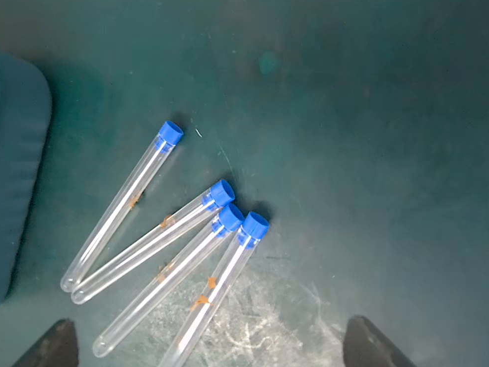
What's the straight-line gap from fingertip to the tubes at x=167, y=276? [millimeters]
163 millimeters

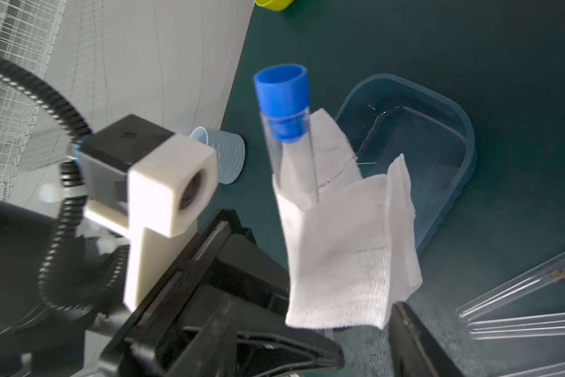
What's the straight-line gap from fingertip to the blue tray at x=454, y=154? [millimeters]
288 millimeters

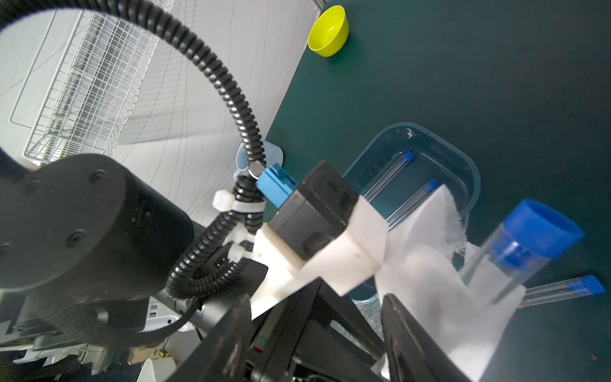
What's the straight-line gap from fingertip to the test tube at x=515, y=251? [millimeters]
77 millimeters

